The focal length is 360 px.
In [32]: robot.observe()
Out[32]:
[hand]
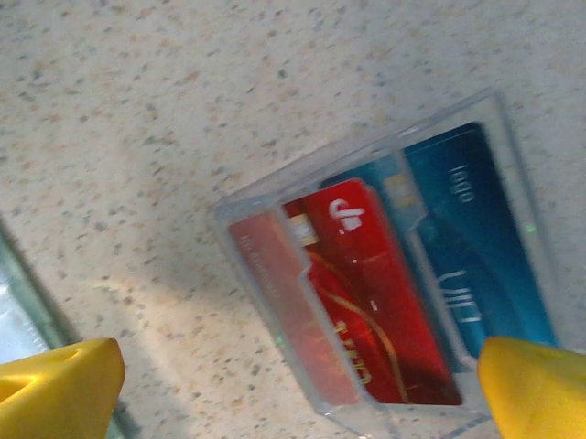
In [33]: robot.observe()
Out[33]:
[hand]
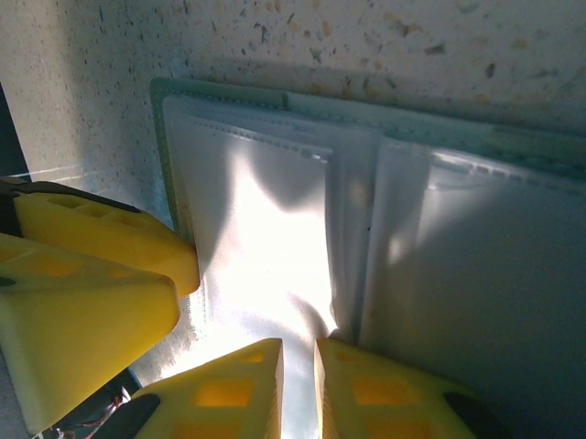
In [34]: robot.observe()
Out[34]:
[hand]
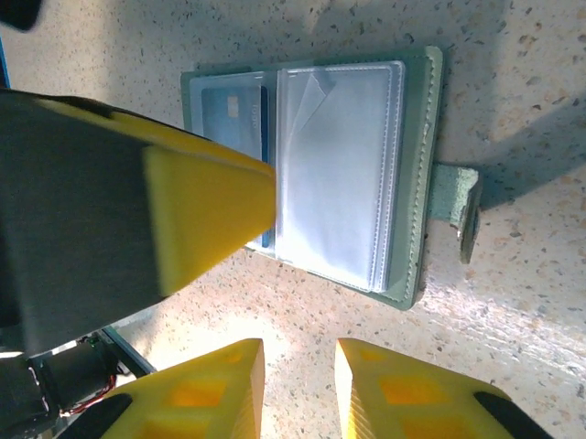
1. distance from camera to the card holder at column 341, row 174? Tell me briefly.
Maybe 15.8cm.
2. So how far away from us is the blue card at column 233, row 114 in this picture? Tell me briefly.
19.3cm from the camera.
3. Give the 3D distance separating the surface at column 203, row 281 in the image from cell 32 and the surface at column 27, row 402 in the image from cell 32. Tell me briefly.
Around 7.9cm.
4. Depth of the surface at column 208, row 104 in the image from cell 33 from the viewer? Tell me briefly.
Estimated at 9.9cm.
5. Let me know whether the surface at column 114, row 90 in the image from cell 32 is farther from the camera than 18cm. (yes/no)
No.
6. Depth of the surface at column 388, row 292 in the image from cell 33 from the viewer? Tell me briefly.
Somewhere near 7.4cm.
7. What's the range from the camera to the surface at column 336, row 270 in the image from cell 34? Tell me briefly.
Its depth is about 17.1cm.
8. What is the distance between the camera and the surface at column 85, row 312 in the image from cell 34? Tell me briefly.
It's about 8.1cm away.
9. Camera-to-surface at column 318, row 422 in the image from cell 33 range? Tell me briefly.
The depth is 11.0cm.
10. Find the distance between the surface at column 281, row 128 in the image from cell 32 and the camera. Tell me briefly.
The depth is 14.3cm.
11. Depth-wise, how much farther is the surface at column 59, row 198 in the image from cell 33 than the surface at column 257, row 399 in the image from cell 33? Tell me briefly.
Roughly 6.5cm farther from the camera.
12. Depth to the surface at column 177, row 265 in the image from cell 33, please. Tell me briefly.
Around 12.3cm.
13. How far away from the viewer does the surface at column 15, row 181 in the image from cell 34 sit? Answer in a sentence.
The surface at column 15, row 181 in the image from cell 34 sits about 7.1cm away.
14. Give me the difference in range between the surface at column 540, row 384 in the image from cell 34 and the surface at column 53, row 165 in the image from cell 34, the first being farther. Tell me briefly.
Roughly 5.7cm farther from the camera.
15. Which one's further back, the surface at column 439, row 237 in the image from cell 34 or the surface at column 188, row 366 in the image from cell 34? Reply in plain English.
The surface at column 439, row 237 in the image from cell 34.
